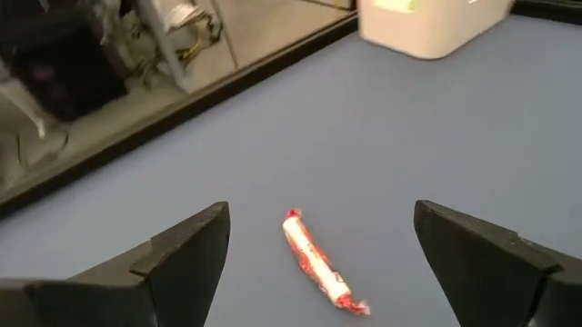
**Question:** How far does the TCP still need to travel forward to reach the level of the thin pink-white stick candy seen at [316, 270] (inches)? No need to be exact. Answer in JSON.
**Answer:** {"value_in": 2}

